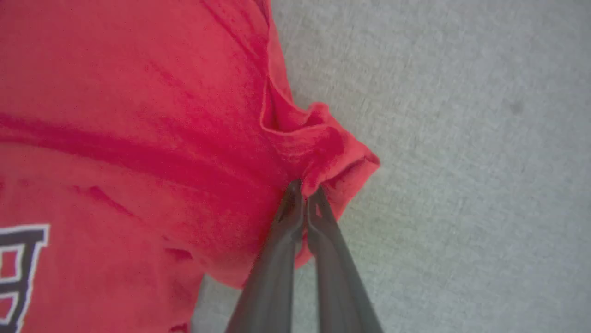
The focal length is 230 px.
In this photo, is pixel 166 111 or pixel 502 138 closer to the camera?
pixel 166 111

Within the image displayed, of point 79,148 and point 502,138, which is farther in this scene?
point 502,138

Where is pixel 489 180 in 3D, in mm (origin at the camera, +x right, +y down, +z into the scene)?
(101, 8, 115)

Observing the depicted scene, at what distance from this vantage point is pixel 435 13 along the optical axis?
0.341 feet

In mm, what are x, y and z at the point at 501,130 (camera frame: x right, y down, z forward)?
(106, -18, 113)

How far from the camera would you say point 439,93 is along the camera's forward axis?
0.351 feet

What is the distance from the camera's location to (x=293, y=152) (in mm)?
95

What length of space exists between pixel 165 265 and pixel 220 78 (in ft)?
0.28

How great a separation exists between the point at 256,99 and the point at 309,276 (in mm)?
85

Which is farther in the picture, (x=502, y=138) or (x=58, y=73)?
(x=502, y=138)

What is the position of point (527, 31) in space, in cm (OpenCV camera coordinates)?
(12.2, -7.0, 11.1)

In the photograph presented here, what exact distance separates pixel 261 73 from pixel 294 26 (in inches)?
1.01

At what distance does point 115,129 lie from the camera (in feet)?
0.29

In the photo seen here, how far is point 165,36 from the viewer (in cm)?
8.8

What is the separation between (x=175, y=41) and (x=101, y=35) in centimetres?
2.8

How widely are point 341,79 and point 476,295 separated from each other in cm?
13.9

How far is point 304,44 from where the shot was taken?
0.320ft

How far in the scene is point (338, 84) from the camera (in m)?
0.10

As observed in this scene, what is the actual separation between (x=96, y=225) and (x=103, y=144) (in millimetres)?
35

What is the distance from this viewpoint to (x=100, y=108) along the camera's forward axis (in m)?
0.09

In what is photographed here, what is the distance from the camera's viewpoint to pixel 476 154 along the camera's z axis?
0.369ft
